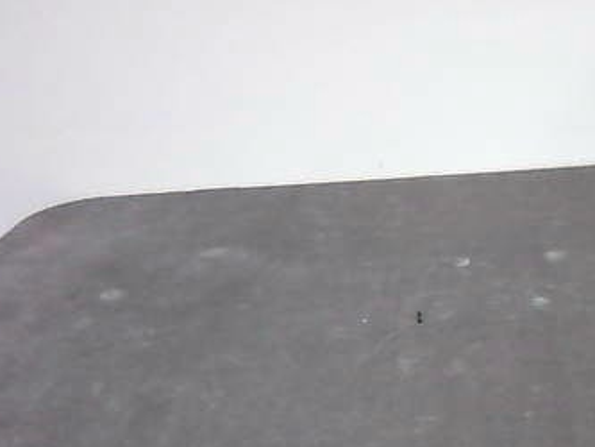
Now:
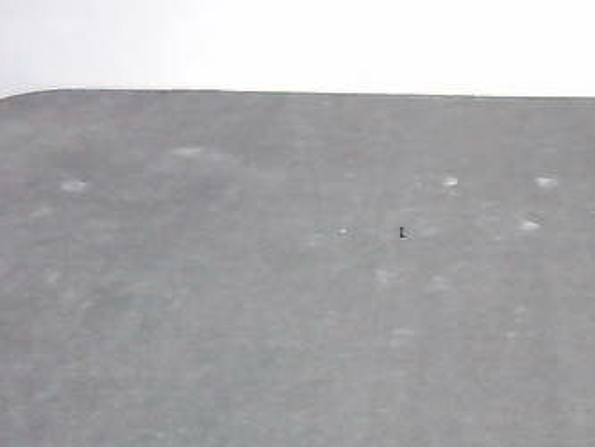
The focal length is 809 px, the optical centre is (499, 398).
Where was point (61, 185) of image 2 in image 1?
[99, 295]
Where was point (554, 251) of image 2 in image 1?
[566, 325]
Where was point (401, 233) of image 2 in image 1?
[418, 318]
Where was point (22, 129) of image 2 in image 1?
[60, 241]
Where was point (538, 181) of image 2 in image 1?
[547, 255]
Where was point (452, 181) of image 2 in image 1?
[465, 261]
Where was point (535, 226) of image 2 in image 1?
[546, 301]
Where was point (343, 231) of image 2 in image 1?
[365, 321]
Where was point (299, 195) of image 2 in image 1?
[321, 288]
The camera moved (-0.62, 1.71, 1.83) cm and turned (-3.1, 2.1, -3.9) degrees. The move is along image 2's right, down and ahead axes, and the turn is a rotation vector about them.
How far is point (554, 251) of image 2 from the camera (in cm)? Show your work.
Match in image 1: (566, 325)
Lens distortion: small
With the camera's turn undone = (566, 325) rotated by (3.1, -2.1, 3.9) degrees = (543, 285)
Shift in y = 285 - 251 = 34 px
Pixels from centre = 285 - 398 = -113 px
Depth = (focal length * move down - pixels from centre * move ahead) / shift = (809 * 1.71 - (-113) * 1.83) / 34 = (1383.39 - (-206.79)) / 34 = 1590.18 / 34 = 46.8 cm
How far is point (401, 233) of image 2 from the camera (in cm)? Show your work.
Match in image 1: (418, 318)
Lens distortion: small
With the camera's turn undone = (418, 318) rotated by (3.1, -2.1, 3.9) degrees = (394, 267)
Shift in y = 267 - 233 = 34 px
Pixels from centre = 267 - 398 = -131 px
Depth = (focal length * move down - pixels from centre * move ahead) / shift = (809 * 1.71 - (-131) * 1.83) / 34 = (1383.39 - (-239.73)) / 34 = 1623.12 / 34 = 47.7 cm
